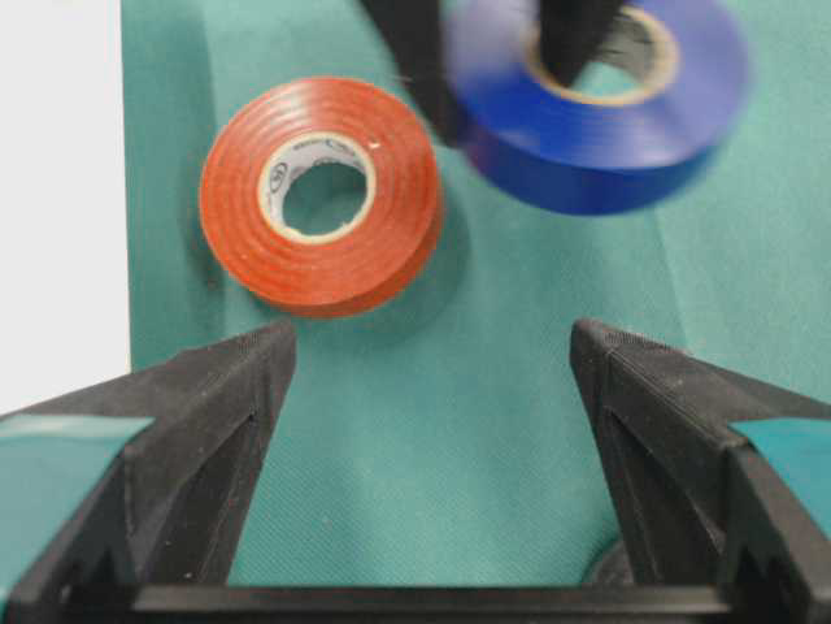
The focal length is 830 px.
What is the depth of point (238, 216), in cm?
25.1
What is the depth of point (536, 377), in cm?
24.7
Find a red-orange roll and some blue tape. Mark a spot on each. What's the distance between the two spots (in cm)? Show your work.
Red-orange roll: pixel (309, 122), depth ≈ 25.6 cm
Blue tape: pixel (573, 156), depth ≈ 16.4 cm
Offset across the image ≈ 6.8 cm
Depth offset = 25.6 - 16.4 = 9.2 cm
Straight-line distance = √(offset across the image² + depth offset²) = √(6.8² + 9.2²) = 11.4 cm
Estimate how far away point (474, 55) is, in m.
0.176
